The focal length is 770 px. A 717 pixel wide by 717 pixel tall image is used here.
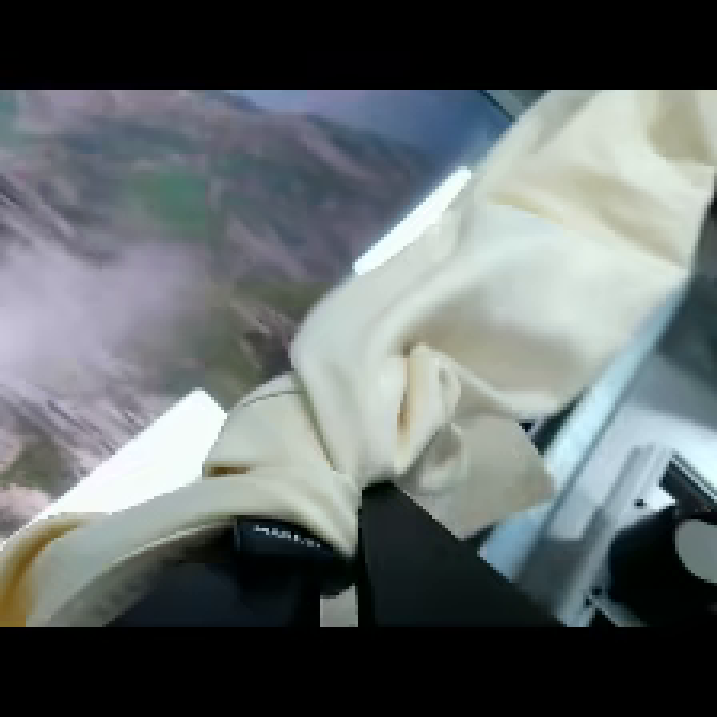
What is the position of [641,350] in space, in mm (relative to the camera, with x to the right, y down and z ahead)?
(383, -25, 956)

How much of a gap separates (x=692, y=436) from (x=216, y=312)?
58.6 centimetres

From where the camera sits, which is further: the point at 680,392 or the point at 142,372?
the point at 680,392

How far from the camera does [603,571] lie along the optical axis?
0.741 metres

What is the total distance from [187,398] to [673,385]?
61.0cm

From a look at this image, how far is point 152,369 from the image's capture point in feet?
2.242

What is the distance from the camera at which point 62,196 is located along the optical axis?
28.41 inches

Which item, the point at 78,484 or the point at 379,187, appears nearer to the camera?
the point at 78,484

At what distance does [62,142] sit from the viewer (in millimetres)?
745

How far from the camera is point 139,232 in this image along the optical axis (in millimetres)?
738

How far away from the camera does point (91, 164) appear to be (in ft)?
2.457

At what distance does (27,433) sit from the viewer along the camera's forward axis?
2.002 feet

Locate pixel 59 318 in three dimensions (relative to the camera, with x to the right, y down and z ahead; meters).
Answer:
(-0.238, -0.045, 0.664)

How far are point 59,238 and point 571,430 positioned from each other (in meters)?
0.563

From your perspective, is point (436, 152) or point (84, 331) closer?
point (84, 331)

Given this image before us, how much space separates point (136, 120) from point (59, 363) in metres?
0.295

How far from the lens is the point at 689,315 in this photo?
3.373ft

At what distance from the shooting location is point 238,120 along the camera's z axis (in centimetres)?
85.6

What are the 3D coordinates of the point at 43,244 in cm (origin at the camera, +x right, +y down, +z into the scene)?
(-26.1, -11.4, 69.1)

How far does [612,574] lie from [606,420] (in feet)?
0.645

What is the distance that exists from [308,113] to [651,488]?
1.883 ft
